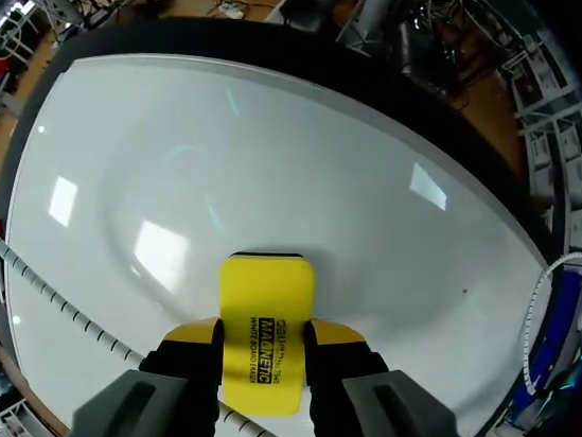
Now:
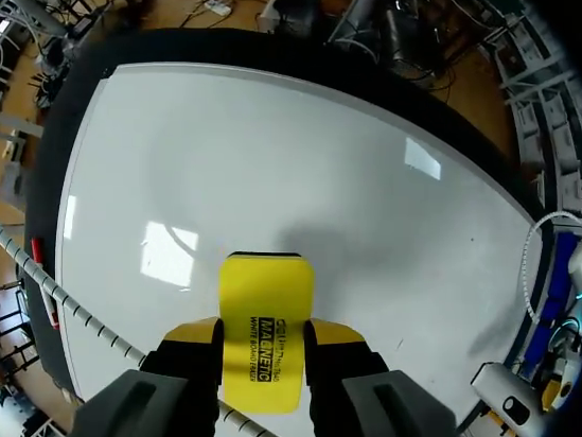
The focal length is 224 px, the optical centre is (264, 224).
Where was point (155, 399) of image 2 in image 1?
on the gripper
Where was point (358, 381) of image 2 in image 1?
on the gripper
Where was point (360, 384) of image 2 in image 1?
on the gripper
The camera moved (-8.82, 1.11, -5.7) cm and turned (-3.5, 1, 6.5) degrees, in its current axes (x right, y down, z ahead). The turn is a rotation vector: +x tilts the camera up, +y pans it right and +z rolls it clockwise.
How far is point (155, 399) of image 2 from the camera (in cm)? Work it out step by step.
Same point in image 1: it moves with the camera, so can't triangulate
Estimated depth ≈ 4.2 cm
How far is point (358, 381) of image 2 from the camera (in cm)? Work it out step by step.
Same point in image 1: it moves with the camera, so can't triangulate
Estimated depth ≈ 5.2 cm
